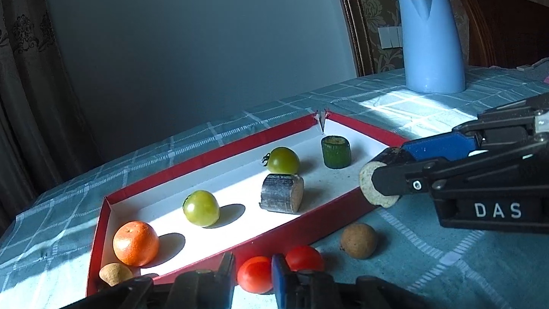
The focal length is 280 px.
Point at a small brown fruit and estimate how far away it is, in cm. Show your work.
Pixel: (358, 239)
Edge pixels: (354, 258), (363, 223)
Span in pixels = sqrt((363 - 354)^2 + (258 - 223)^2) = 36 px
Real span ≈ 2.5 cm
Distance from the camera = focal length * real span / span in pixels = 280 * 2.5 / 36 = 19.4 cm
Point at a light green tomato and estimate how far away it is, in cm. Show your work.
Pixel: (200, 207)
Edge pixels: (193, 192), (209, 225)
Span in pixels = sqrt((209 - 193)^2 + (225 - 192)^2) = 37 px
Real span ≈ 3.5 cm
Distance from the camera = focal length * real span / span in pixels = 280 * 3.5 / 37 = 26.5 cm
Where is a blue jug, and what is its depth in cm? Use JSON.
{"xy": [433, 64], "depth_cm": 45.1}
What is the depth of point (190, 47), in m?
1.036
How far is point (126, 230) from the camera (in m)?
0.235
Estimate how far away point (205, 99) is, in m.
1.145
